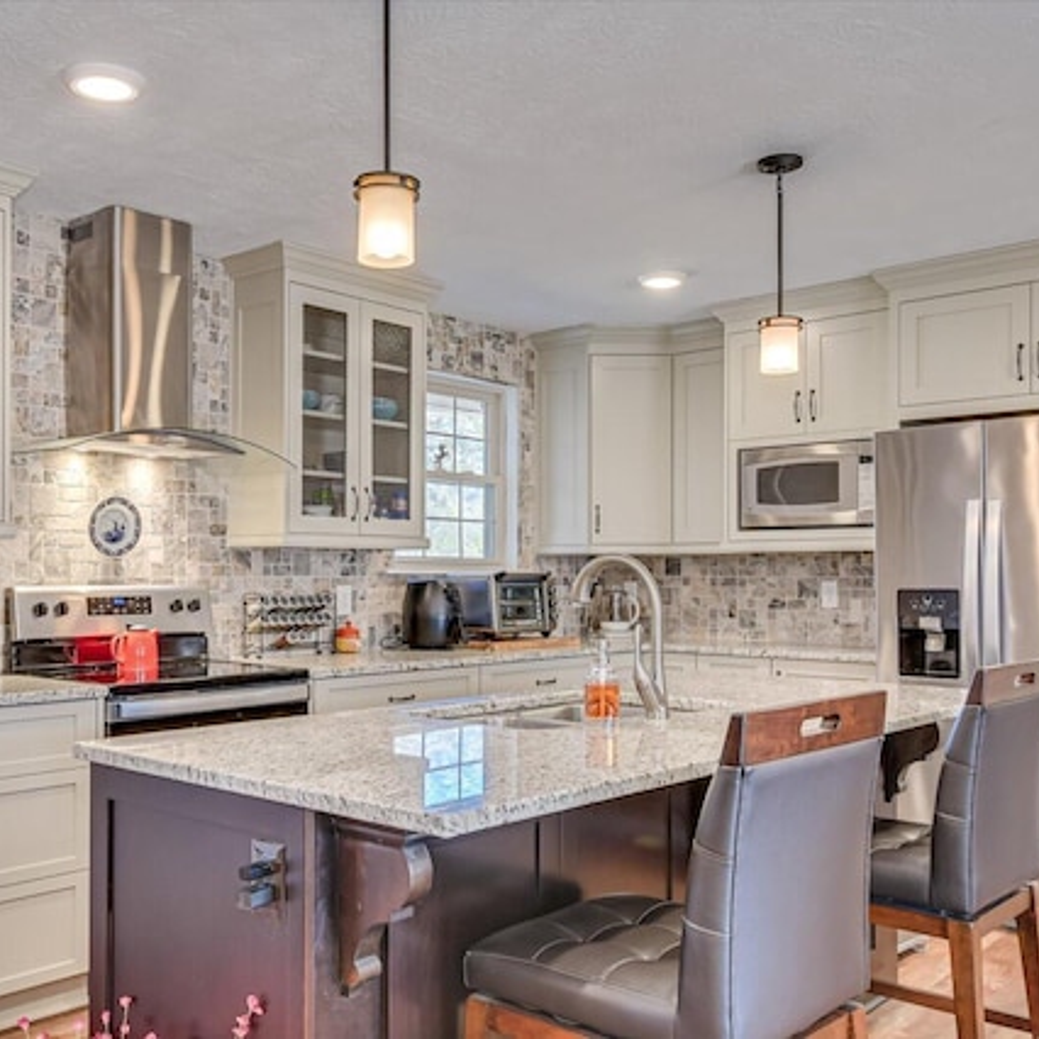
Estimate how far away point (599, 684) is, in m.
2.582
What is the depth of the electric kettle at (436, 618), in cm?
485.2
